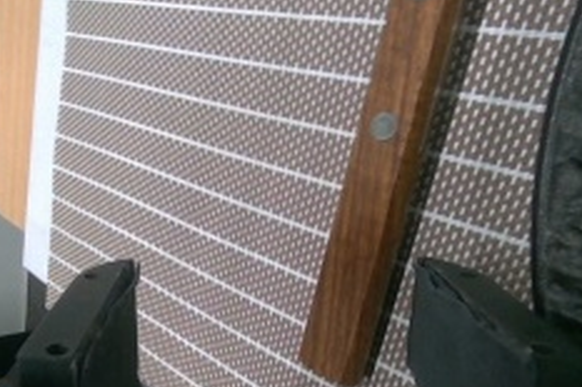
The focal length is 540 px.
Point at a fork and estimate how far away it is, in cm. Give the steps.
Position in the image: (383, 168)
Endpoints: (348, 164), (419, 182)
Size in the image = sqrt((419 - 348)^2 + (182 - 164)^2) = 73 px
True size ≈ 1.5 cm
Depth = focal length * true size / size in the image = 540 * 1.5 / 73 = 11.1 cm
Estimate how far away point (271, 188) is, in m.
0.149
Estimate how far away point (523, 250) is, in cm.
10.7
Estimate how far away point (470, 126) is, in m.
0.111
